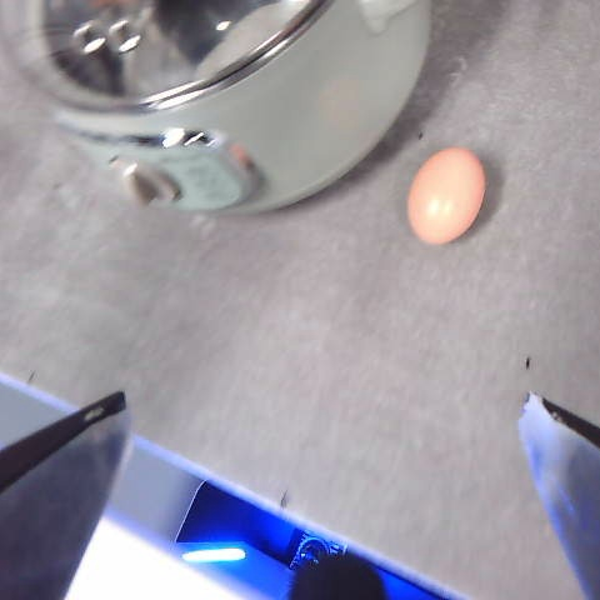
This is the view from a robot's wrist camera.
Input: In this photo, which way should my eyes move to go from the lid to the egg at [448, 188], left or right?
Output: right
Input: If you crop this photo a little at a time from the bottom edge, which of the lid or the egg at [448, 188] gets cut off first?
Output: the egg
Input: Is the egg at [448, 188] most distant from the right or left edge of the photo?
Output: left
Input: Should a hand pushing the lid toward the gripper rest on its left side, camera's view?
Output: yes
Input: In pixel coordinates where y counts downward from the top row, which of the lid or the egg at [448, 188] has the larger y value?
Output: the egg
